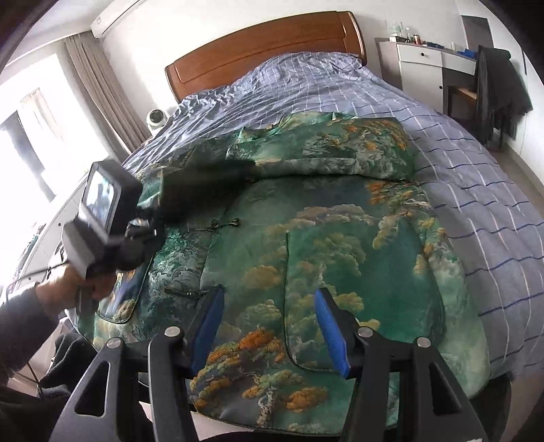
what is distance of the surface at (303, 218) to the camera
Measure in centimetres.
23 cm or so.
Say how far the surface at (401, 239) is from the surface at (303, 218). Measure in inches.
approx 4 in
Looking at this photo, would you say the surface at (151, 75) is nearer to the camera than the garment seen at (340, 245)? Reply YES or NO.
NO.
